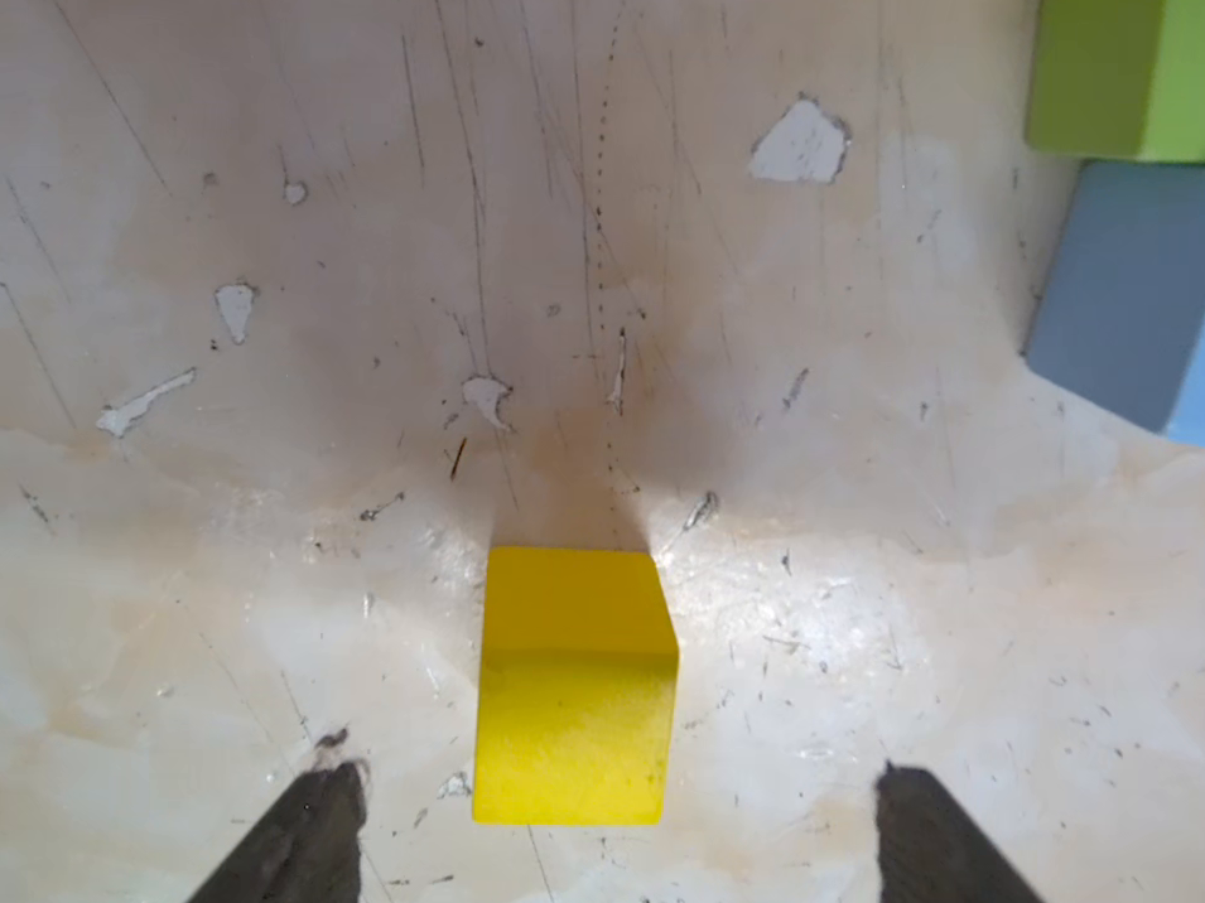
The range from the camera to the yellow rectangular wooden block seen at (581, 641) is 10.7 cm.
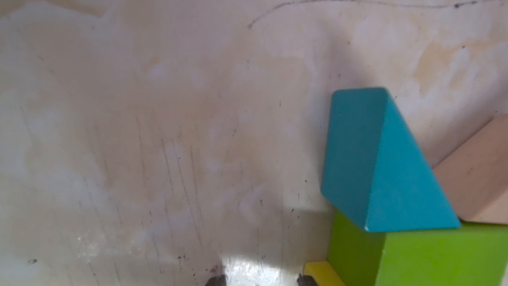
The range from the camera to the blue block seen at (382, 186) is 7.2 cm.
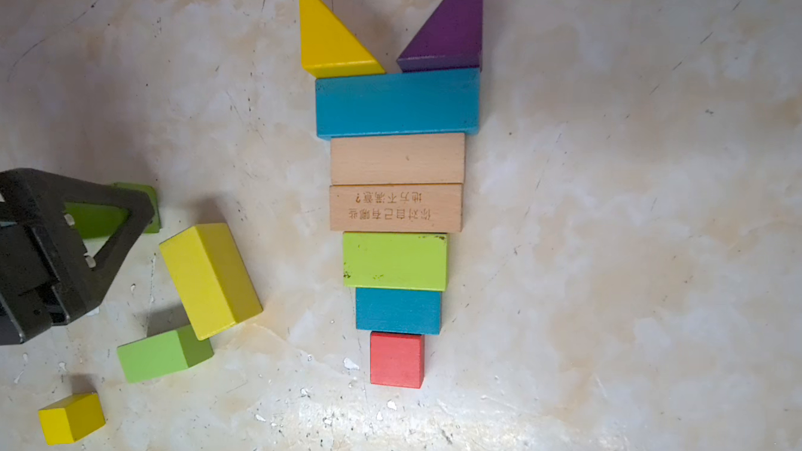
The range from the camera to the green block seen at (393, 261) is 22.7 cm.
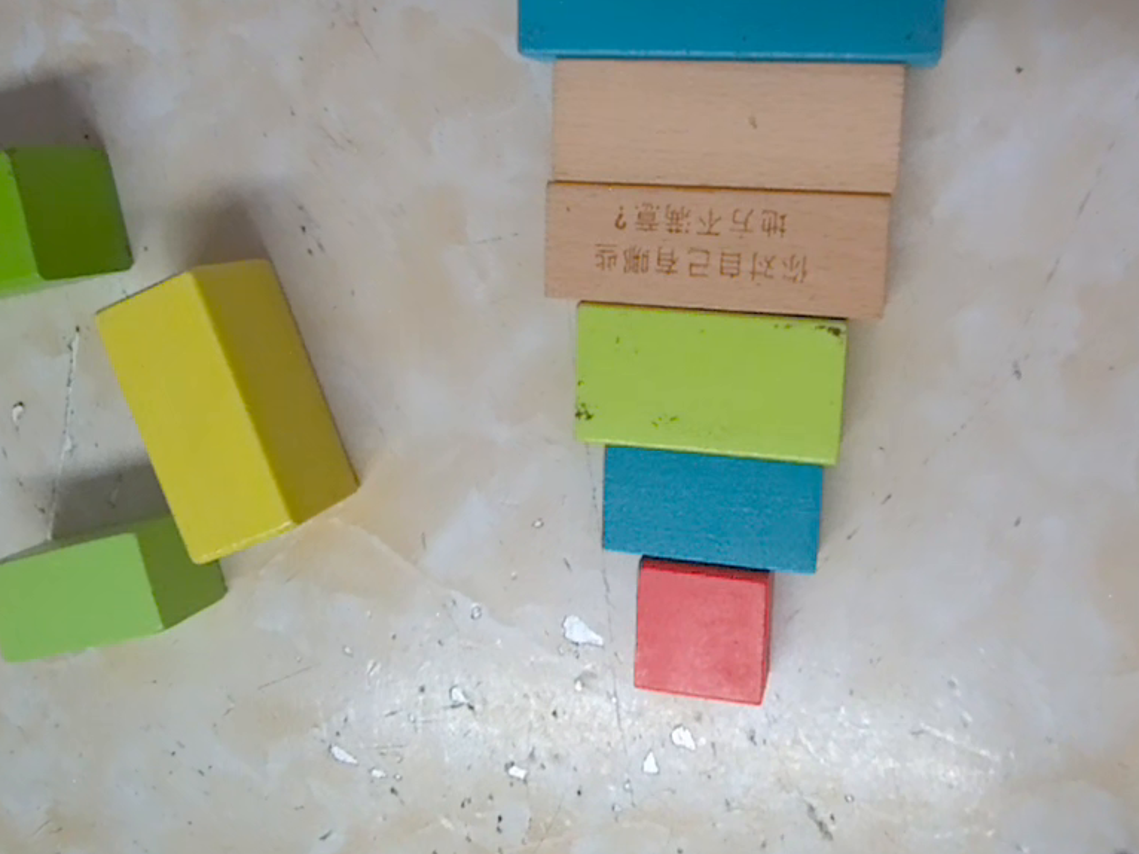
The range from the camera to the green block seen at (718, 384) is 22.0 cm.
